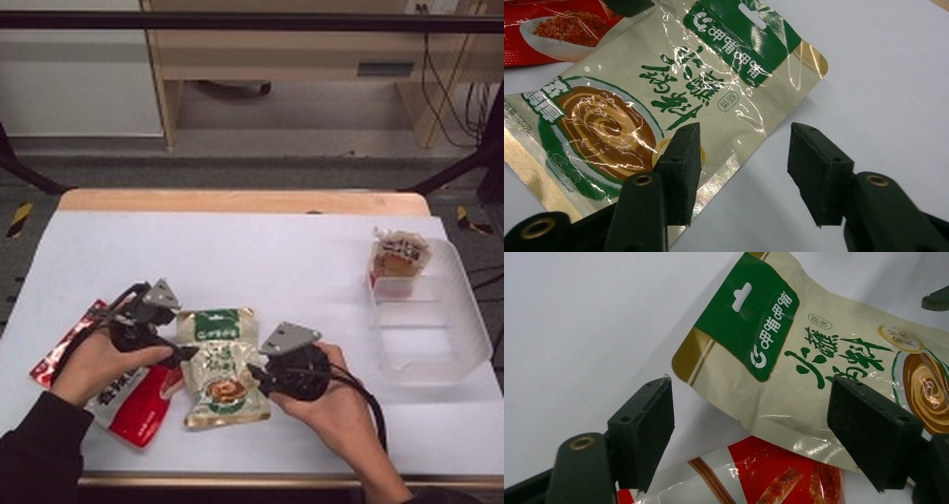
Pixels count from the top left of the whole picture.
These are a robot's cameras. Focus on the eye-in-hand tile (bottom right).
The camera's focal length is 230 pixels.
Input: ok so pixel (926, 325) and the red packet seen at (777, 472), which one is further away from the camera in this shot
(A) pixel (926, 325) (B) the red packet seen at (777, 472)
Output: A
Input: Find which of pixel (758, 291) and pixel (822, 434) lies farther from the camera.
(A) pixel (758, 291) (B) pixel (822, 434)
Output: A
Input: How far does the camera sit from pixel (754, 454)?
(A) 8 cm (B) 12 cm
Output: B
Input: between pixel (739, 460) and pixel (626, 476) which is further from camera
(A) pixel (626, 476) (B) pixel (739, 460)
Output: B
